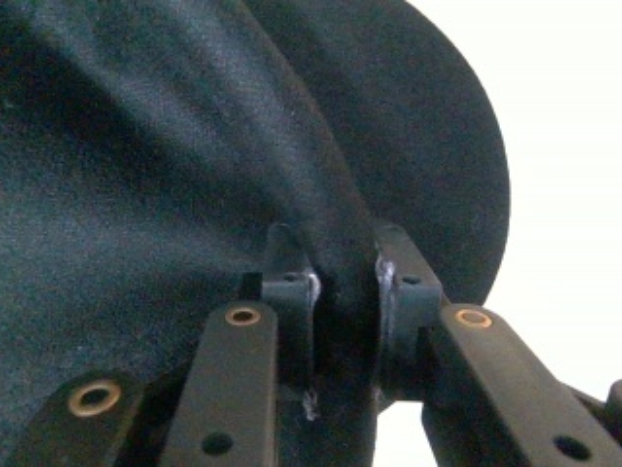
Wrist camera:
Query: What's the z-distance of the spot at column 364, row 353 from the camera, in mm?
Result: The spot at column 364, row 353 sits about 89 mm away.
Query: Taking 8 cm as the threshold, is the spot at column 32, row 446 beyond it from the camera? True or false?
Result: False.
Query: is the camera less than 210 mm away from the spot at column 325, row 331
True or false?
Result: True.
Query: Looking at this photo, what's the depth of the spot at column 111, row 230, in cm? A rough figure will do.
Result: Around 13 cm.
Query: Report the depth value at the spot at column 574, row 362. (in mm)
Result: Roughly 163 mm.
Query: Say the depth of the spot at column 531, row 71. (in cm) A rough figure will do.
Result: Roughly 15 cm from the viewpoint.
